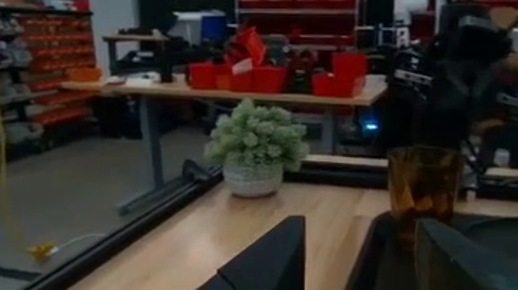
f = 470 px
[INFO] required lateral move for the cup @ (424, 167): Right
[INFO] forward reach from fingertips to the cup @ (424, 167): 16.3 in
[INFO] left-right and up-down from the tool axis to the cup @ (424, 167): Right 4.0 in, then down 5.3 in
